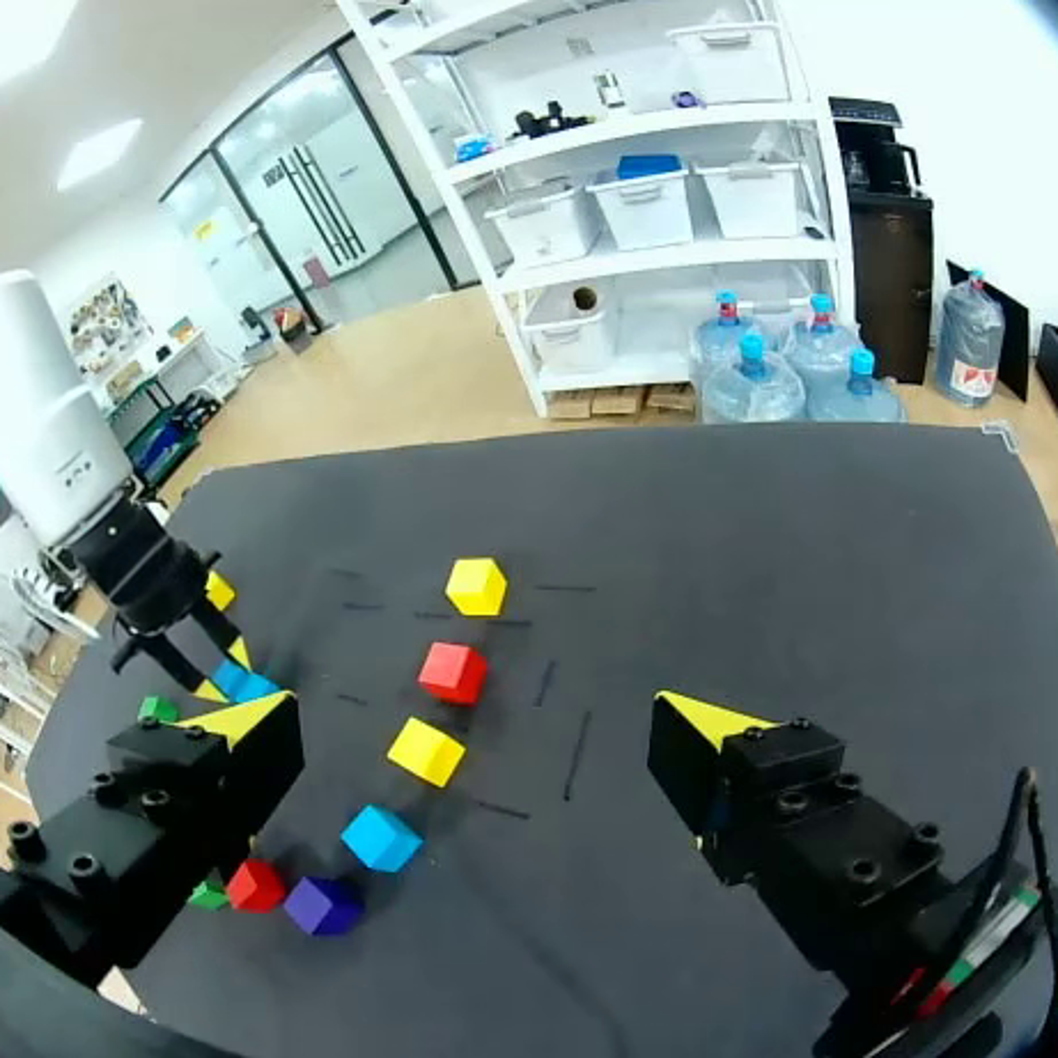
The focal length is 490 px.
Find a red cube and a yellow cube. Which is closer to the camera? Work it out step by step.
Red cube: at (455, 671), depth ~ 29.7 cm
Yellow cube: at (423, 751), depth ~ 26.6 cm
Depths: 26.6 < 29.7
Closer: yellow cube
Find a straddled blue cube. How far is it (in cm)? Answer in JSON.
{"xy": [377, 834], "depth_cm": 23.6}
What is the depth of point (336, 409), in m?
2.79
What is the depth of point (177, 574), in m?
0.28
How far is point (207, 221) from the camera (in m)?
3.58
